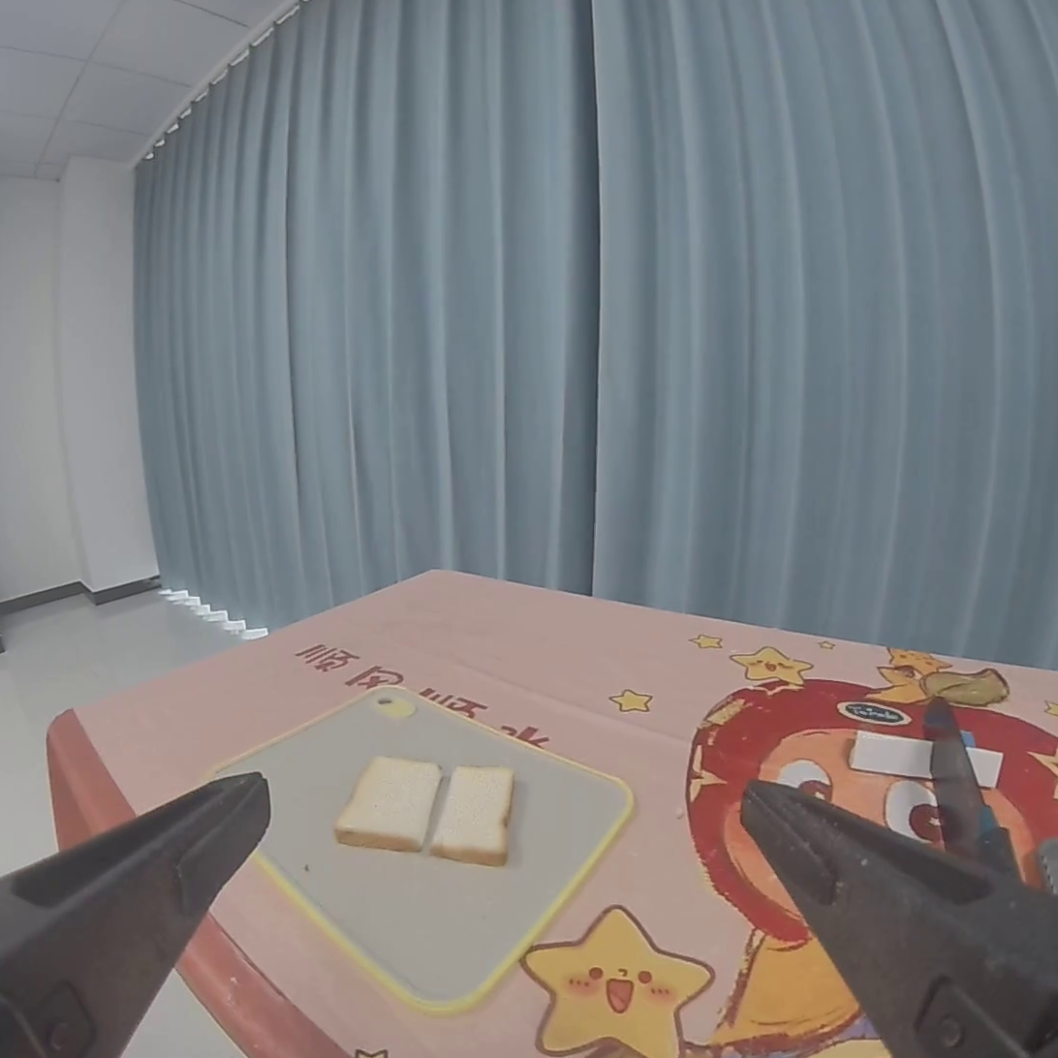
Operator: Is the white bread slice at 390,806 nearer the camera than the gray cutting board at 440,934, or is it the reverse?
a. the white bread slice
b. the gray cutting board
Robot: b
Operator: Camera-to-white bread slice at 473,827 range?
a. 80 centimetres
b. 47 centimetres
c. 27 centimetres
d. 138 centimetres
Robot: c
